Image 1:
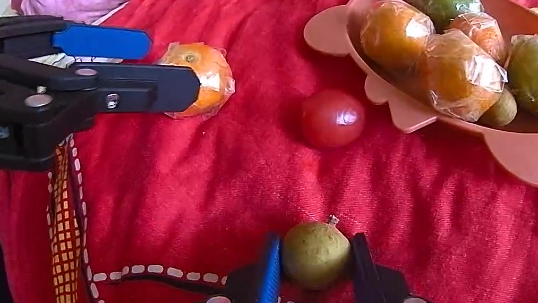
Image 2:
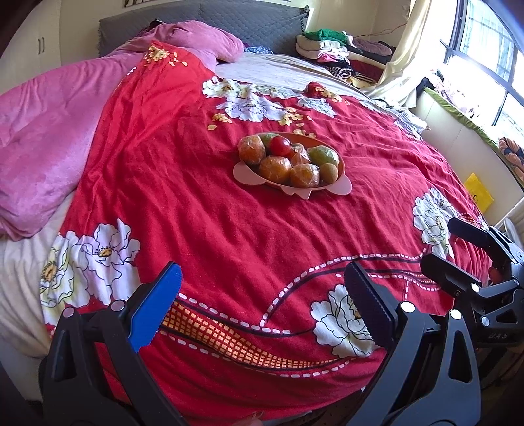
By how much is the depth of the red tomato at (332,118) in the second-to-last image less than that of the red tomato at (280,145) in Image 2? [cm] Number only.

11.8

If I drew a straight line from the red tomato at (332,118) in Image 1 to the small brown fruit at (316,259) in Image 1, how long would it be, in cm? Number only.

6.1

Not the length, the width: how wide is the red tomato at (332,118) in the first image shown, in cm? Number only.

2.9

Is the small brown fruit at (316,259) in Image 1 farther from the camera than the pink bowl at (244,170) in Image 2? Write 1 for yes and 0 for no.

0

